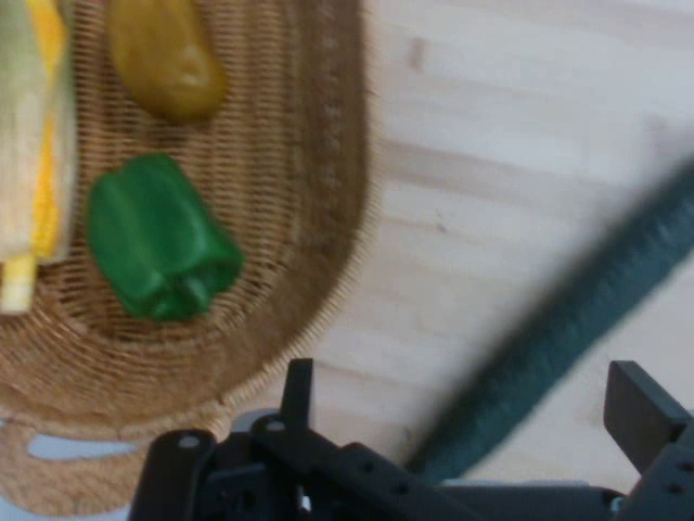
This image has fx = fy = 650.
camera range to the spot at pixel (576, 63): 0.400 metres
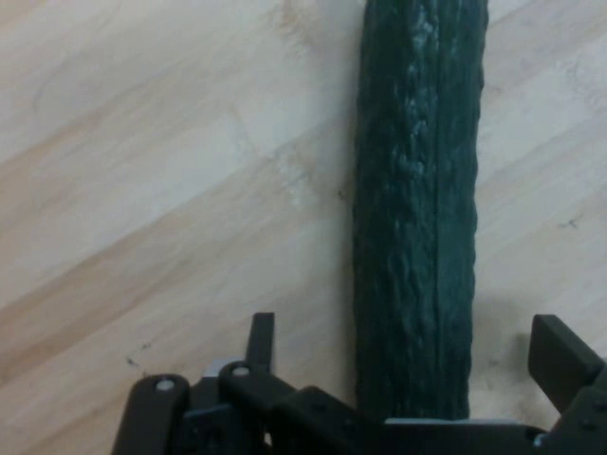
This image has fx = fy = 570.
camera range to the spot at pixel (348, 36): 0.216 metres
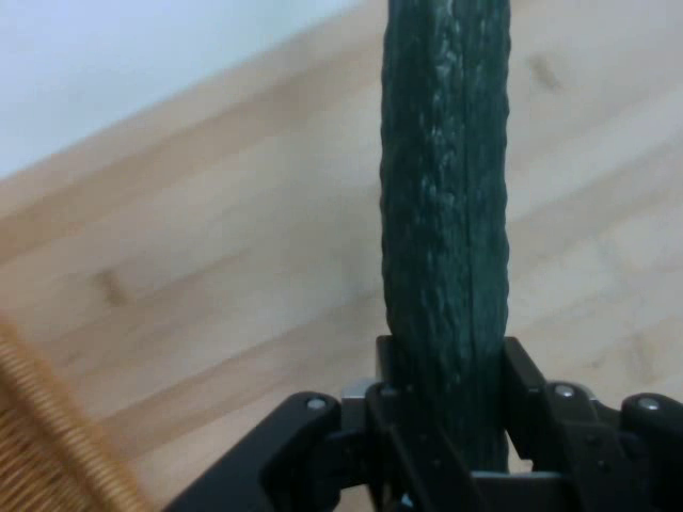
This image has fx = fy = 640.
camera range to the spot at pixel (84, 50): 0.347 metres
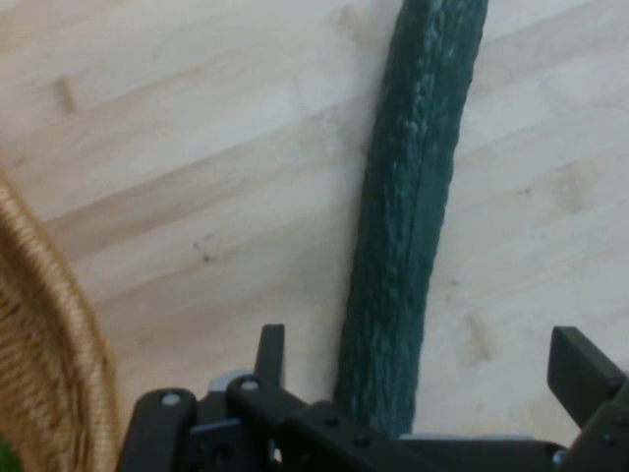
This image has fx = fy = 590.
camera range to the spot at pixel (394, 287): 0.254 metres
